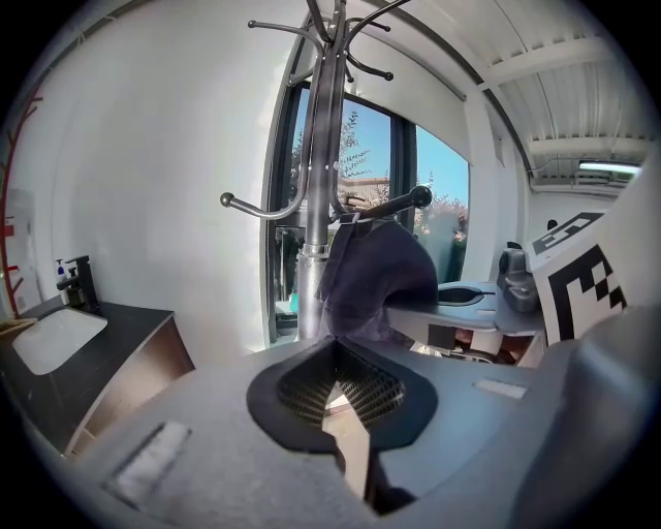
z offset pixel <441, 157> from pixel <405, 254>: 73.3 centimetres
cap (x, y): <378, 274>
